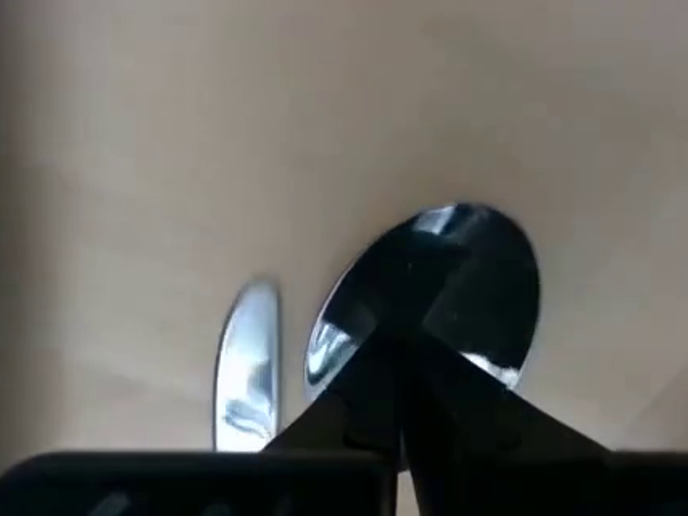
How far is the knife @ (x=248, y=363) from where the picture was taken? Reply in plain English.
Looks like 10.1 centimeters.

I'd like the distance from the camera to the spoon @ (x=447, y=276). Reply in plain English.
Depth: 9.1 centimeters.

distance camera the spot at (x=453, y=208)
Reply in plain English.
About 8.6 centimeters from the camera.

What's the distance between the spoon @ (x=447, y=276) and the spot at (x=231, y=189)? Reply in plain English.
Straight line: 3.9 centimeters.

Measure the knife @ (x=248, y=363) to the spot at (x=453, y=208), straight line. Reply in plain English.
Around 4.9 centimeters, point to point.

